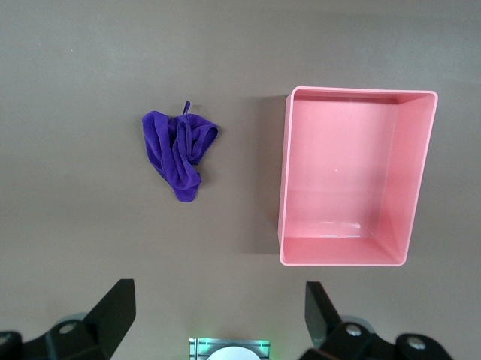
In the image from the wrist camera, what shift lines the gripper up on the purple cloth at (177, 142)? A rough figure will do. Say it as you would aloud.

eleven centimetres to the left, nine centimetres up

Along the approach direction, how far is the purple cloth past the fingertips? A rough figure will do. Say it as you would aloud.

thirty-nine centimetres

